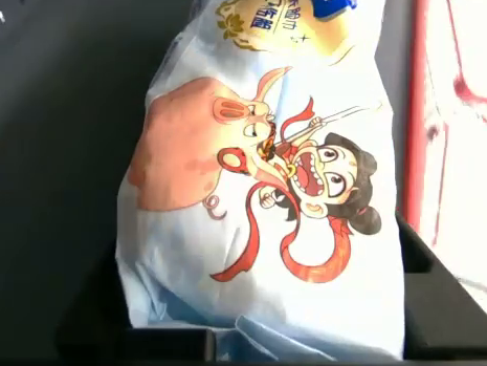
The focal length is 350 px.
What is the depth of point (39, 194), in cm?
20.5
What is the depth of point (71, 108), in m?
0.237
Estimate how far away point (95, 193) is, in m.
0.209
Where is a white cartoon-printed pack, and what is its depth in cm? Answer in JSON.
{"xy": [258, 256], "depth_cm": 6.5}
